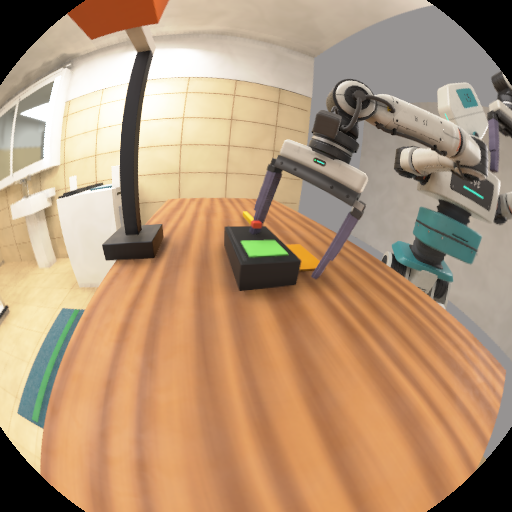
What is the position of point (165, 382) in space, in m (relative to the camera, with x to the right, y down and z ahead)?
(-0.079, 0.110, 0.121)

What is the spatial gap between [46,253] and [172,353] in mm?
2743

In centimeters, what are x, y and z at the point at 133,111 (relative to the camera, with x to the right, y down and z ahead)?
(-22.1, -26.1, 20.9)

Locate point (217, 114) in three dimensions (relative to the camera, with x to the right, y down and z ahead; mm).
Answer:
(-395, -1450, 1487)

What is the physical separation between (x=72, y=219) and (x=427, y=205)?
13.156 ft

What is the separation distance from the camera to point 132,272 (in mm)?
262

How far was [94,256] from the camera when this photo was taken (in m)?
1.13

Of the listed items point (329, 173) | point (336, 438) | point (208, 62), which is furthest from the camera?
point (208, 62)

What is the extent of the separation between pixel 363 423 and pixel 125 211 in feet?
1.50

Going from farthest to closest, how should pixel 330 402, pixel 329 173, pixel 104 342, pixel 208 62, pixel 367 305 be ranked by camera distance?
pixel 208 62 → pixel 367 305 → pixel 329 173 → pixel 104 342 → pixel 330 402

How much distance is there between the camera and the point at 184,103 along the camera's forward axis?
1.33 metres

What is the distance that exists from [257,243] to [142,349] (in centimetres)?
21.9

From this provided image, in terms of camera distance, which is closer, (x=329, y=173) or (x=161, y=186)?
(x=329, y=173)

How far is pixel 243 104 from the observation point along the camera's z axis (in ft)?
4.91

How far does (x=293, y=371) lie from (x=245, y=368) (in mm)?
45

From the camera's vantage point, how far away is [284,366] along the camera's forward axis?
0.15 metres

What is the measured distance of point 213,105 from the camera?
142.5 centimetres

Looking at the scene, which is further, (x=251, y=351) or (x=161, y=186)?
(x=161, y=186)

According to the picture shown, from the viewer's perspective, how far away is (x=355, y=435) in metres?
0.08

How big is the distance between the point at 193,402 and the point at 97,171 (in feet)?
7.57

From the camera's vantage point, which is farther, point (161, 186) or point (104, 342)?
point (161, 186)

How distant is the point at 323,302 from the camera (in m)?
0.25

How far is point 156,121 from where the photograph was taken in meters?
1.33
